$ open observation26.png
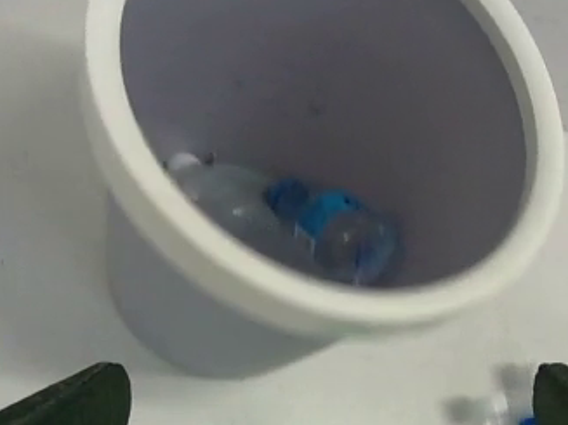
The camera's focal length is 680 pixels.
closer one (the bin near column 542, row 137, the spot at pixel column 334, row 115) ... the bin near column 542, row 137
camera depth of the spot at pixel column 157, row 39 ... 40.7 cm
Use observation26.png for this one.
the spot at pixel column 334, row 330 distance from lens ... 30.0 cm
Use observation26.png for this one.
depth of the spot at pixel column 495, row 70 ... 41.0 cm
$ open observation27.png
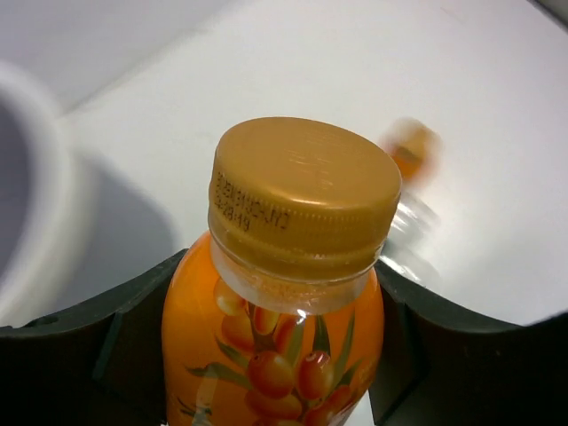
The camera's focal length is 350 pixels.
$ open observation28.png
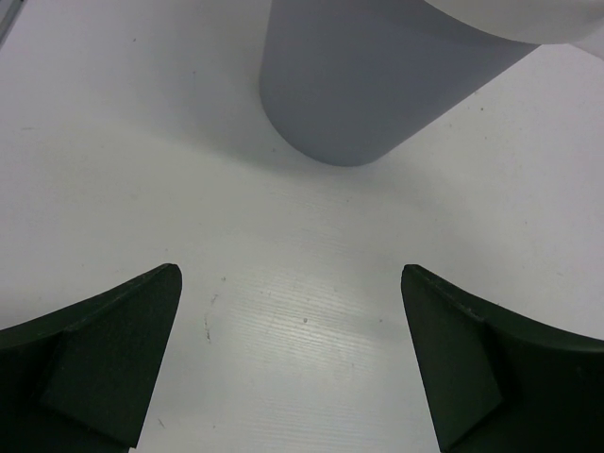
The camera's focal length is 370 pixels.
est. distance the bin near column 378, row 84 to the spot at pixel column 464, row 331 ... 23.9 cm
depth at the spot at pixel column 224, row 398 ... 33.7 cm
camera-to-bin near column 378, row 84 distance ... 28.5 cm
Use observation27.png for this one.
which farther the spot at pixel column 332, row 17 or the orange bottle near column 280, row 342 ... the spot at pixel column 332, row 17
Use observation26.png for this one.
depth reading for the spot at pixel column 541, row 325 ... 65.8 cm
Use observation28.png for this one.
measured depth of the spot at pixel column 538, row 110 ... 58.7 cm
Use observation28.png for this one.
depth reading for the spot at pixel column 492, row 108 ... 55.6 cm
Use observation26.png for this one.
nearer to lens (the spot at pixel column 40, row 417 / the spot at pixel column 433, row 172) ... the spot at pixel column 40, row 417
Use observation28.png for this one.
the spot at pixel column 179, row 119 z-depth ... 39.9 cm
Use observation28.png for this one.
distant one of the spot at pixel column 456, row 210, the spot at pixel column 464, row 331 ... the spot at pixel column 456, row 210
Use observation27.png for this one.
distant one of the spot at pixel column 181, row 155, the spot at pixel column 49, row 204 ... the spot at pixel column 181, row 155
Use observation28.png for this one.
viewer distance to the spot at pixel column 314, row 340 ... 37.6 cm
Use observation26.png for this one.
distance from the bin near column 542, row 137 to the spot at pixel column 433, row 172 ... 10.3 cm
